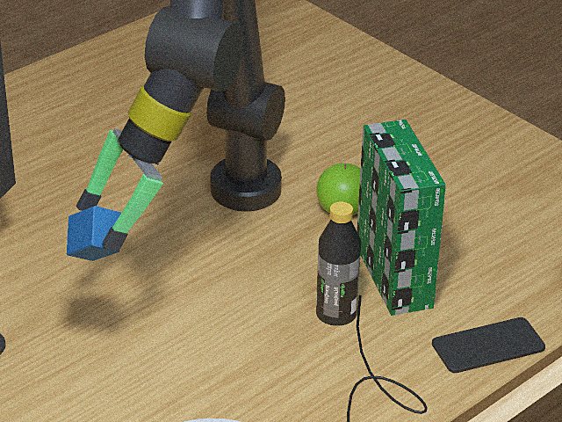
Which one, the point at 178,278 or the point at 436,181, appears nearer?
the point at 436,181

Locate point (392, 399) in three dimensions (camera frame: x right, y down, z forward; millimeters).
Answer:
(144, 244, 1983)

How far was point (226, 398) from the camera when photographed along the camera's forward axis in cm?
198.4

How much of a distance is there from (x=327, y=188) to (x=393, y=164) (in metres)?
0.238

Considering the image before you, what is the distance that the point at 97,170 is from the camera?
1.894m

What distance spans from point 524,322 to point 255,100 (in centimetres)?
49.6

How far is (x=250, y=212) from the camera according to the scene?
2.306m

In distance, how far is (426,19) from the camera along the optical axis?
4649 mm

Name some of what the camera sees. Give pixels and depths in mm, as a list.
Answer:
- bottle (338, 268): 2041 mm
- box (399, 216): 2017 mm

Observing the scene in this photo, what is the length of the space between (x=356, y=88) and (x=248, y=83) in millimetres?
449

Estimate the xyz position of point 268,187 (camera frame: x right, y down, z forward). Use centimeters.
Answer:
(-1.9, -3.5, 229.8)

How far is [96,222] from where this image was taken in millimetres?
1859

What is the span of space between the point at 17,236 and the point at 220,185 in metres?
0.311

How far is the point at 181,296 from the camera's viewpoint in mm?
2146

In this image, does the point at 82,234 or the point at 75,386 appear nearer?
the point at 82,234

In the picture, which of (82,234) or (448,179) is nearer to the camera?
(82,234)

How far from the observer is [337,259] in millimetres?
2032

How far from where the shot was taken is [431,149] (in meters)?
2.446
